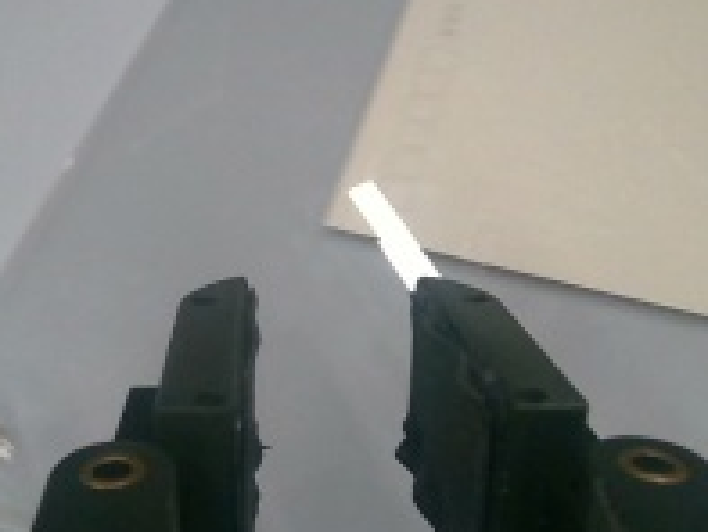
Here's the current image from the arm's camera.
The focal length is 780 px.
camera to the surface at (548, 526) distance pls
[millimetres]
77
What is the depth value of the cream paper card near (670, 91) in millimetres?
224
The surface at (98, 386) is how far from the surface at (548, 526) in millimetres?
118
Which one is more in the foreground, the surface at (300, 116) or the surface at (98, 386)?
surface at (98, 386)
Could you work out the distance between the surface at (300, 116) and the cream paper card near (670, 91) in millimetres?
101
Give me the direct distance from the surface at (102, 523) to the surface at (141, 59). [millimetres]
191
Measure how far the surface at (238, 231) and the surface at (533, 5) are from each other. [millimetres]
119
